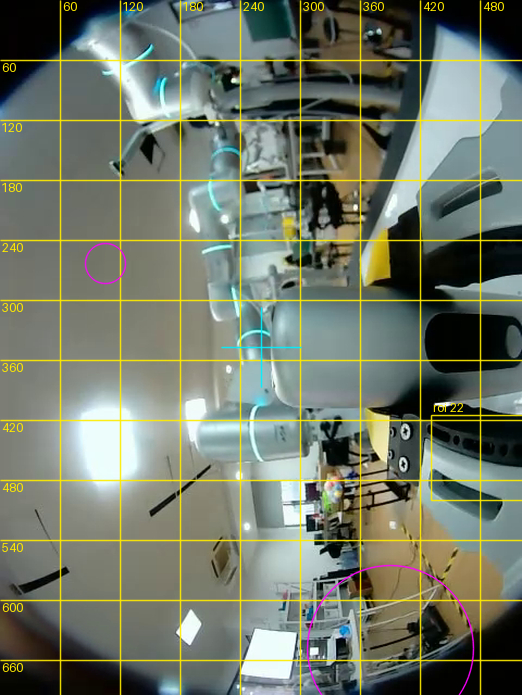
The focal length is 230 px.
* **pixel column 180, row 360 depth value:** 3.1 m
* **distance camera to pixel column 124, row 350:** 1.9 m
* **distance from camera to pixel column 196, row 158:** 3.7 m
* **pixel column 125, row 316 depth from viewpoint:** 2.0 m
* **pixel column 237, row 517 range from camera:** 3.7 m
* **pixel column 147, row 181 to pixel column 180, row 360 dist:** 2.6 m
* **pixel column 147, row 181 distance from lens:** 2.2 m
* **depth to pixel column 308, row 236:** 2.4 m
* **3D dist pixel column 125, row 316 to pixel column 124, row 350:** 0.4 m
